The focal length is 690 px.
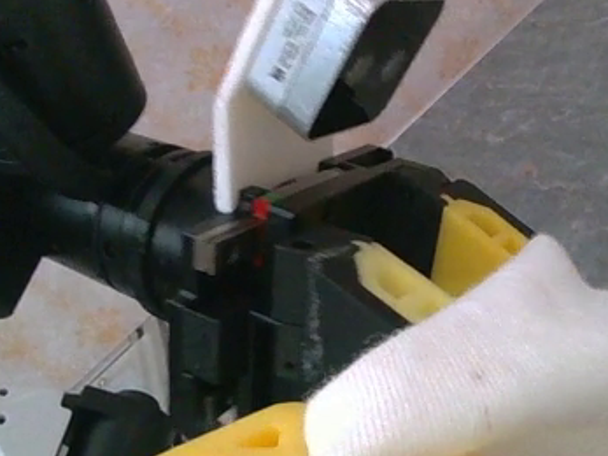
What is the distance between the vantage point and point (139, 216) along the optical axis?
0.212 metres

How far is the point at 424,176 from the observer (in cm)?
21.5

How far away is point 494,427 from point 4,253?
0.718 ft

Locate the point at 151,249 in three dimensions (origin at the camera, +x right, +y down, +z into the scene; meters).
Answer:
(-0.047, 0.006, 0.212)

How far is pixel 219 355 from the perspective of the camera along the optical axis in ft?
0.573

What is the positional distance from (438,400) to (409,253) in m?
0.138

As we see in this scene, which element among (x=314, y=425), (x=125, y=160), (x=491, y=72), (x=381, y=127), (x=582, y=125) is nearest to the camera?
(x=314, y=425)

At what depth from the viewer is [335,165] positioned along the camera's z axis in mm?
215

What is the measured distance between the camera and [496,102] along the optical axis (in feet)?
2.006

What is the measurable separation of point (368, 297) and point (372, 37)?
0.197 feet

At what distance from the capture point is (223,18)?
661 millimetres

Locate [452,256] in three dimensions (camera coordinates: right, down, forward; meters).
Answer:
(0.044, 0.008, 0.203)

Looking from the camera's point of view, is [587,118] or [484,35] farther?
[484,35]

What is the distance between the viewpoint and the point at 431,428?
73 millimetres

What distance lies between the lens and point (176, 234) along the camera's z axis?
20.6 centimetres

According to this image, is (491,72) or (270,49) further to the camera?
(491,72)

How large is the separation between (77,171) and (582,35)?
0.518 m

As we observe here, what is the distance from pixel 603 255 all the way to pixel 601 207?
4.1cm

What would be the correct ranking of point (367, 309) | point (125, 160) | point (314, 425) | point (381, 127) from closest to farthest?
point (314, 425) → point (367, 309) → point (125, 160) → point (381, 127)

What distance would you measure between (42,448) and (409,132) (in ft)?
1.417

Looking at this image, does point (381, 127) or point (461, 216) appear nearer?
point (461, 216)

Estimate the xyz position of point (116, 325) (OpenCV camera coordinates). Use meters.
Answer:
(-0.207, 0.107, 0.771)

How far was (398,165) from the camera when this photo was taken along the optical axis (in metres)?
0.219
